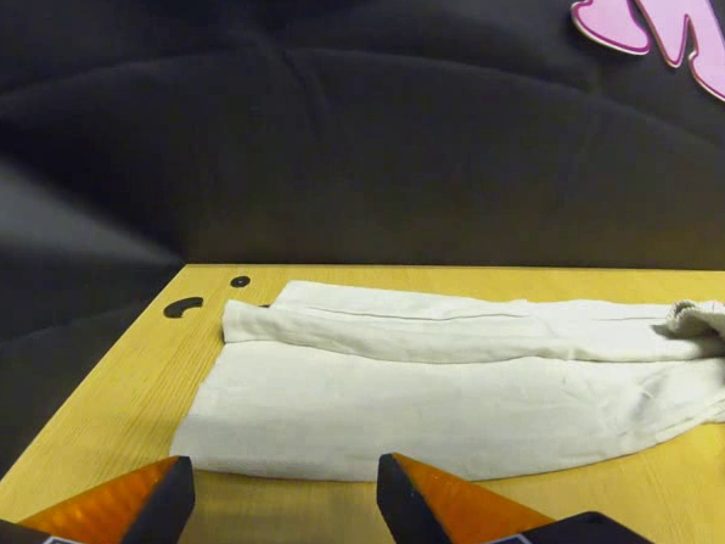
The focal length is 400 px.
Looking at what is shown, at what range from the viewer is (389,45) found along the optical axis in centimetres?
28.7

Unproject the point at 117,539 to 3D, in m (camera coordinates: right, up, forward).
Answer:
(-0.059, -0.081, 0.063)

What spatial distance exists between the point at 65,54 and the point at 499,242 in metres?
0.530

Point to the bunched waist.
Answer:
[724,323]

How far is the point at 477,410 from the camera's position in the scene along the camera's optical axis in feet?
0.825

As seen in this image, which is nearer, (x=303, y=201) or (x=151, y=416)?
(x=151, y=416)

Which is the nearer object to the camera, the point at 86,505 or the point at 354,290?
the point at 86,505

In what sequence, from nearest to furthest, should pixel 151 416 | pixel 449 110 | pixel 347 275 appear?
pixel 151 416, pixel 449 110, pixel 347 275

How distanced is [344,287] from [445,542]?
1.146ft

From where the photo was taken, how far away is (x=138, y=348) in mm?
308

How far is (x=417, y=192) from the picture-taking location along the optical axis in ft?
1.313

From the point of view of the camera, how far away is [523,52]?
0.290 metres

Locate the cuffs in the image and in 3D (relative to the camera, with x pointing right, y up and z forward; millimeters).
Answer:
(254, 324), at (-93, -52, 324)

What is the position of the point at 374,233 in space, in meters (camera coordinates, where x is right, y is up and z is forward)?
(0.014, 0.050, 0.437)

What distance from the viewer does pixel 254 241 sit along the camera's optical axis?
1.445 feet

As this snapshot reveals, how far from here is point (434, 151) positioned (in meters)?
0.365

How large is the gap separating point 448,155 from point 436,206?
2.66 inches

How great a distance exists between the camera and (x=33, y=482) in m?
0.150

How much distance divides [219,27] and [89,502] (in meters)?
0.376
